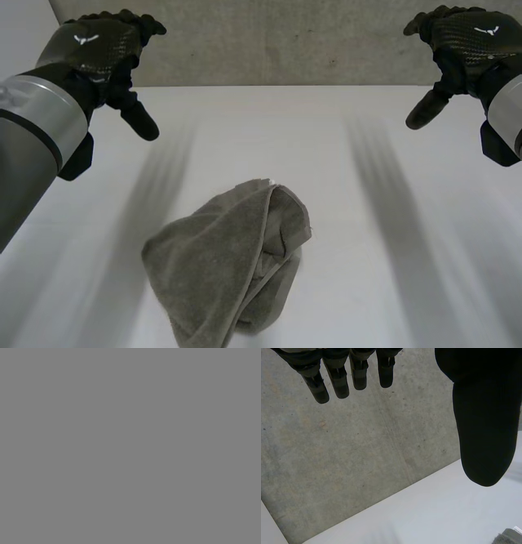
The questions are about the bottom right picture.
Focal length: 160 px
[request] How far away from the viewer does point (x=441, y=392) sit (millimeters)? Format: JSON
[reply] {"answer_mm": 763}
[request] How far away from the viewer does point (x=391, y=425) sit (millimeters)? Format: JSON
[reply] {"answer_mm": 714}
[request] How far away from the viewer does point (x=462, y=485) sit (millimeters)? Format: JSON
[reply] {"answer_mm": 577}
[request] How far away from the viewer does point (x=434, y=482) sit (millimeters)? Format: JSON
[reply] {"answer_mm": 689}
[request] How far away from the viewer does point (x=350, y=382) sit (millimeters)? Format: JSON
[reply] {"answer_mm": 651}
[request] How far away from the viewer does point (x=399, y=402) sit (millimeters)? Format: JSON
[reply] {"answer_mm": 715}
